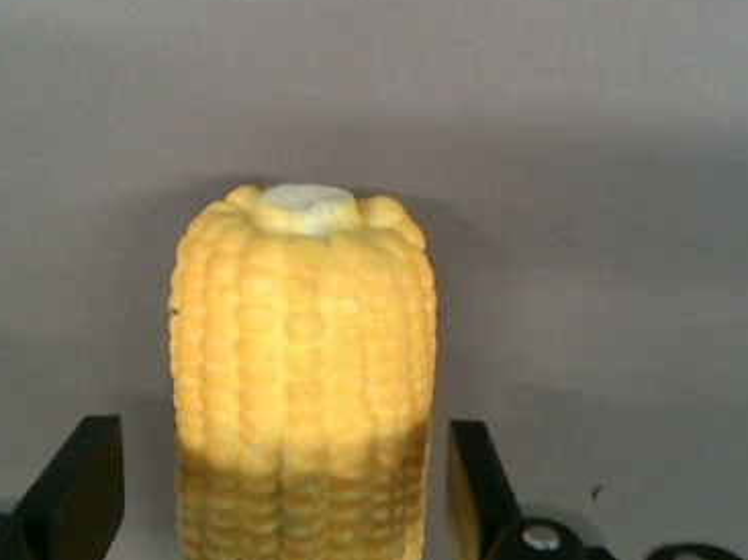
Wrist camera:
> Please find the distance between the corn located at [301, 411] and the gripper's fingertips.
The corn located at [301, 411] is 1.4 inches away.
